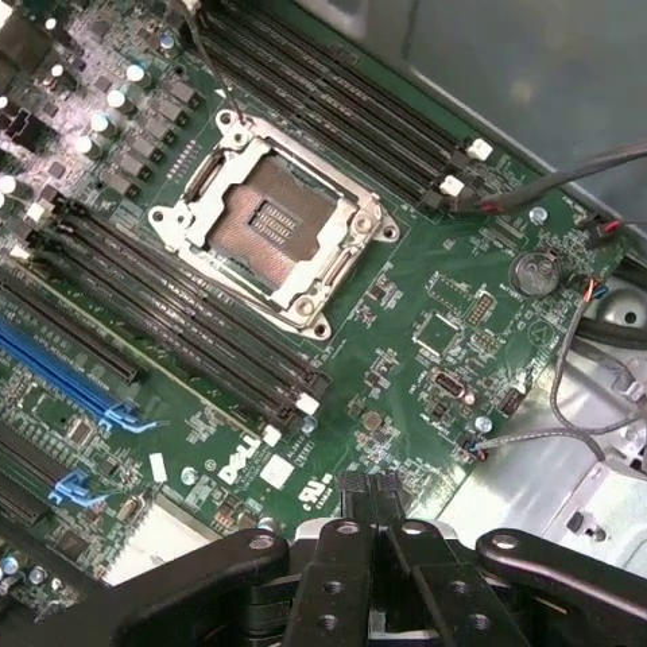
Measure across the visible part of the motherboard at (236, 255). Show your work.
Actual size ≈ 30.4 cm
Edge pixels: (11, 591), (370, 57)
Size in pixels = √((370 - 11)² + (591 - 57)²) = 643 px
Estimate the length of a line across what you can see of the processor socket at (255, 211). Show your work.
Actual size ≈ 8.5 cm
Edge pixels: (196, 170), (346, 276)
Size in pixels = √((346 - 196)² + (276 - 170)²) = 184 px
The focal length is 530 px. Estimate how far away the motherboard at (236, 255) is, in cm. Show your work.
Depth = focal length · actual size / size in pixels = 530 · 30.4 / 643 = 25.1 cm
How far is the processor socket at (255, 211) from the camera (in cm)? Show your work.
Depth = focal length · actual size / size in pixels = 530 · 8.5 / 184 = 24.5 cm
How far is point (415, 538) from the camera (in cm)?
10.8
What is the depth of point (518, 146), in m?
0.242
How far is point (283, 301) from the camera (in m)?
0.244
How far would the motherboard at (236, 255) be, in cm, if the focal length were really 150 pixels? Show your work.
Depth = focal length · actual size / size in pixels = 150 · 30.4 / 643 = 7.1 cm
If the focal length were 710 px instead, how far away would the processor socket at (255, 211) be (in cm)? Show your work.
Depth = focal length · actual size / size in pixels = 710 · 8.5 / 184 = 32.8 cm
